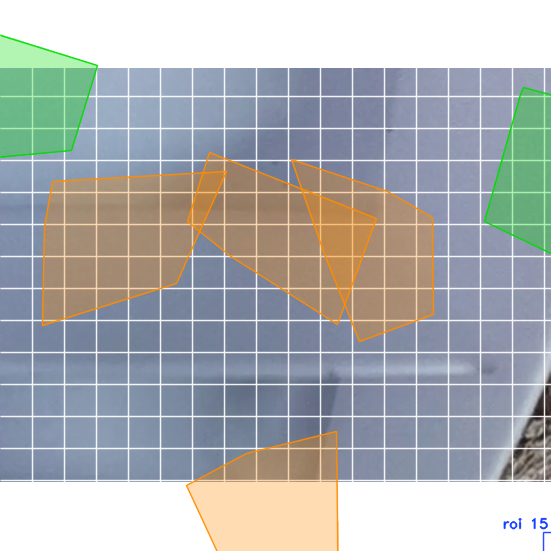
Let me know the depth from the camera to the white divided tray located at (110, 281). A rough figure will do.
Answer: 6 cm
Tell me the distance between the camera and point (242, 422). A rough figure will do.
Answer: 8 cm
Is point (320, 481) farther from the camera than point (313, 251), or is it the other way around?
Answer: point (320, 481)
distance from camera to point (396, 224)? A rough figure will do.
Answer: 7 cm
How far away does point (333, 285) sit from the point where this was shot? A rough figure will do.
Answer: 6 cm
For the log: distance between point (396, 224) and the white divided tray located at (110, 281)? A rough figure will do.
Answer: 3 cm
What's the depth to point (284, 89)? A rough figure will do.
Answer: 6 cm
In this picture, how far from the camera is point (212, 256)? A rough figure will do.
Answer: 6 cm
